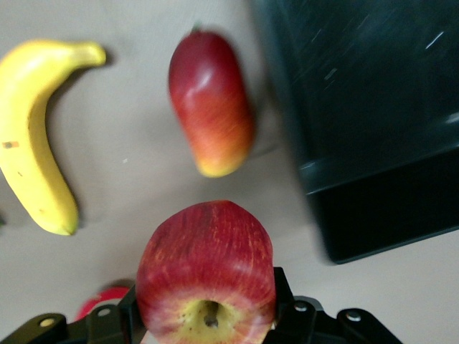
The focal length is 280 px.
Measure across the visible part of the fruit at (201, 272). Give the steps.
Real size ≈ 5.9 cm
Opposite edges: (138, 272), (272, 272)
Apparent size = 272 - 138 = 134 px
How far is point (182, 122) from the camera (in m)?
0.228
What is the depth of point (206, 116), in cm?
21.2
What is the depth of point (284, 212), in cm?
31.3
